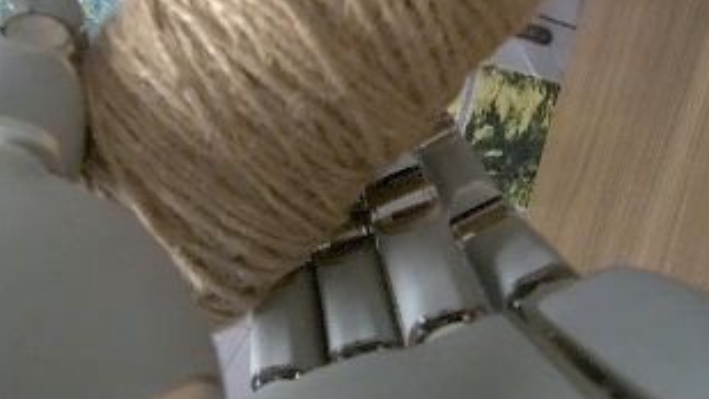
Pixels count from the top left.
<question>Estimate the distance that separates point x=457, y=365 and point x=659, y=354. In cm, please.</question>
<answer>approximately 2.3 cm</answer>
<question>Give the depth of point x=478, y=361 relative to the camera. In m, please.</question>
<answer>approximately 0.071 m</answer>
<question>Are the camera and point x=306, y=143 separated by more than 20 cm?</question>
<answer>nope</answer>
